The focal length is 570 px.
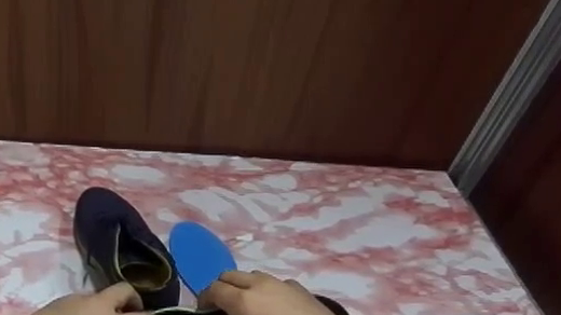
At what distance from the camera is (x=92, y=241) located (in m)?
0.671

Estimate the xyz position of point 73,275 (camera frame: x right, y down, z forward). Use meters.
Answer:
(-0.258, 0.149, 0.682)

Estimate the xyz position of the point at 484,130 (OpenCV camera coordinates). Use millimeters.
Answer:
(314, -36, 1064)

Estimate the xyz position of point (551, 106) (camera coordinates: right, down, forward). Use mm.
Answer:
(378, -66, 998)

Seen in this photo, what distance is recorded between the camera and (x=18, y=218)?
728 millimetres

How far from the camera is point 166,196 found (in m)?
0.854

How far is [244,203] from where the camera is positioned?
2.917 feet

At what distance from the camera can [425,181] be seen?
105.8 cm

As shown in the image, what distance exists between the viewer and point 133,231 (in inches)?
25.63

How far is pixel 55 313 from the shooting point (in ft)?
1.507

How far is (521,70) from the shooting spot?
100.7cm

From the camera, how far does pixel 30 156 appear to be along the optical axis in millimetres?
847
